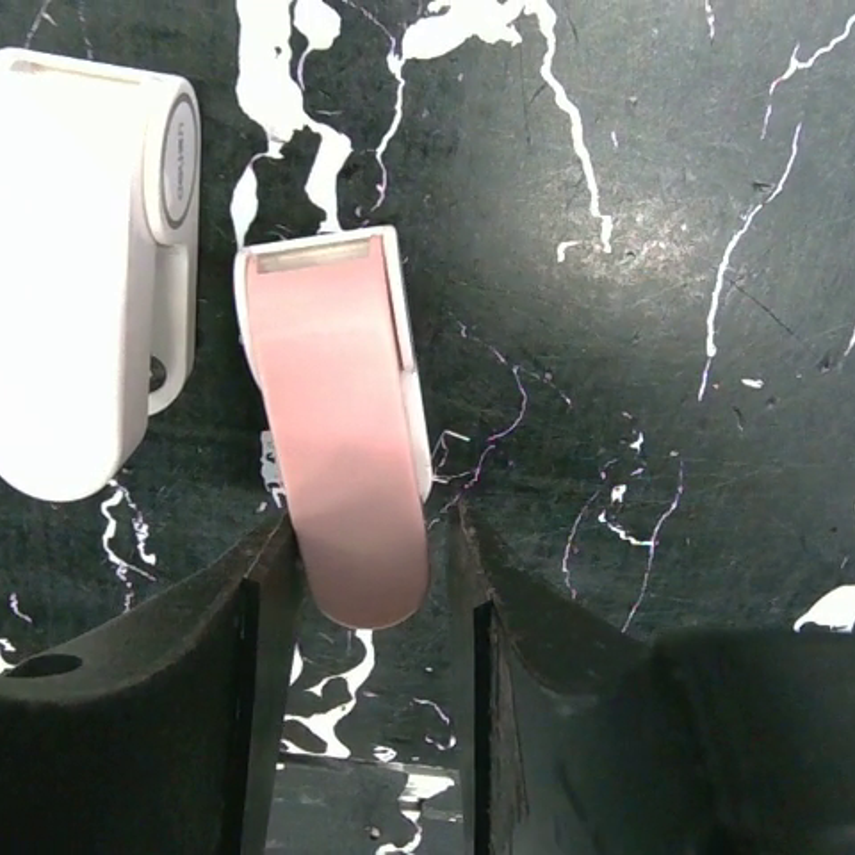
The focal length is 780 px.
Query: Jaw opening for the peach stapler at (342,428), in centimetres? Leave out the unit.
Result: 2.5
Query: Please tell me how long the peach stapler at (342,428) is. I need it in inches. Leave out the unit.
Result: 2.8
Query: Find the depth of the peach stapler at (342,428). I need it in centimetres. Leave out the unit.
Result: 12.3
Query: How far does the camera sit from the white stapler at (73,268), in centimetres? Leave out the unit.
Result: 11.0
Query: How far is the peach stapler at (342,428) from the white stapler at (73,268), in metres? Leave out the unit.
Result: 0.046
